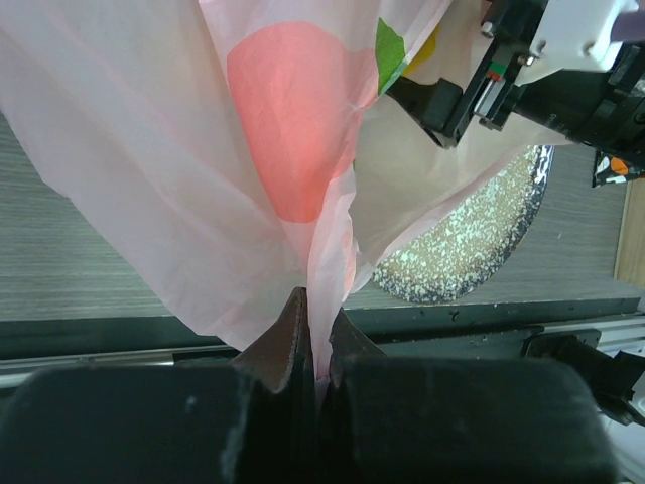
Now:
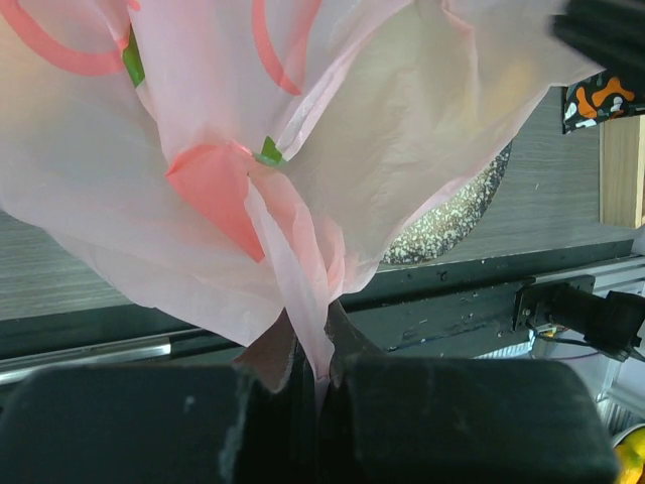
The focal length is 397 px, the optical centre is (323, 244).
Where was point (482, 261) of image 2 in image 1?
[494, 305]
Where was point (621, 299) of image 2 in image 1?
[629, 362]
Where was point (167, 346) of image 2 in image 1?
[170, 362]
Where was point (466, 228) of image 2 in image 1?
[487, 272]
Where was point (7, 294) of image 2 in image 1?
[10, 294]
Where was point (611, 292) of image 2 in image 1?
[620, 353]
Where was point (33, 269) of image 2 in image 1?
[42, 270]
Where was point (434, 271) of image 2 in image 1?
[447, 311]
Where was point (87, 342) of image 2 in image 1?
[86, 351]
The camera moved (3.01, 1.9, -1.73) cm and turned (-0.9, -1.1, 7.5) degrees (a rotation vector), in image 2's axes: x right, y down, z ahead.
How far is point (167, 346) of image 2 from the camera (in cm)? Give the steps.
In image 1: (170, 362)
Lens distortion: small
Without the rotation = (170, 362) rotated by (0.9, 1.1, -7.5) degrees = (195, 373)
Disparity in x = 195 − 167 = 28 px
Pixels from centre = 195 − 323 = -128 px
Depth = (focal length × move right − pixels from centre × move ahead) ÷ disparity = (397 × 3.01 − (-128) × (-1.73)) ÷ 28 = (1194.97 − 221.44) ÷ 28 = 973.53 ÷ 28 = 34.8 cm
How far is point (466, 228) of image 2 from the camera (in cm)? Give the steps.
In image 1: (487, 272)
Lens distortion: small
Without the rotation = (487, 272) rotated by (0.9, 1.1, -7.5) degrees = (498, 244)
Disparity in x = 498 − 466 = 32 px
Pixels from centre = 498 − 323 = 175 px
Depth = (focal length × move right − pixels from centre × move ahead) ÷ disparity = (397 × 3.01 − 175 × (-1.73)) ÷ 32 = (1194.97 − (-302.75)) ÷ 32 = 1497.72 ÷ 32 = 46.8 cm
